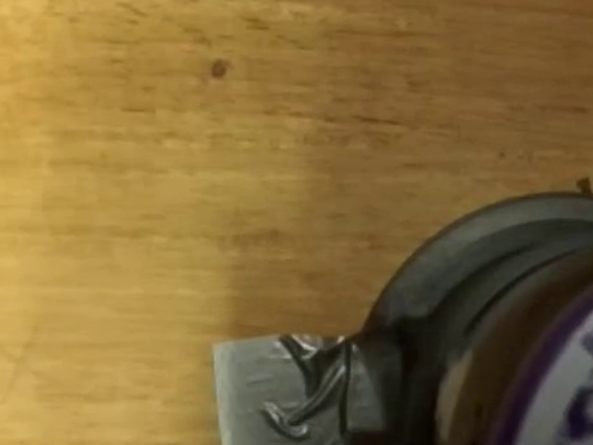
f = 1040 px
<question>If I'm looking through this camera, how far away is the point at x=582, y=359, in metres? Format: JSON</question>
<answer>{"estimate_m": 0.113}</answer>
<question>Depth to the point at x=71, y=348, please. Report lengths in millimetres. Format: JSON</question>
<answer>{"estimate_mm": 257}</answer>
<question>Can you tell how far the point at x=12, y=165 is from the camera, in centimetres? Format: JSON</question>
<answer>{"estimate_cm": 26.2}</answer>
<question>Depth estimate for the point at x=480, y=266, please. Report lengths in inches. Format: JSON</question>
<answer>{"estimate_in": 9.5}</answer>
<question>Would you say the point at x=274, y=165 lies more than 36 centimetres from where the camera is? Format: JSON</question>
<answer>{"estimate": false}</answer>
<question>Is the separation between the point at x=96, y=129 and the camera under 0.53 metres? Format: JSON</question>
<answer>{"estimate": true}</answer>
